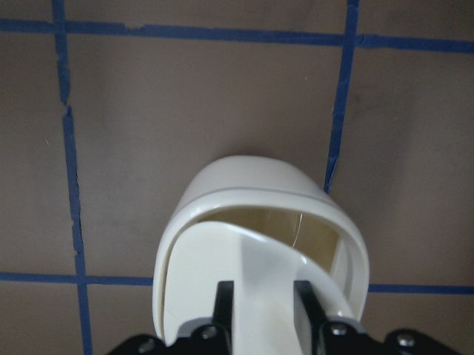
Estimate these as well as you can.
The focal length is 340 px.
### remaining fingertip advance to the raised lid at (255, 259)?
0.5 inches

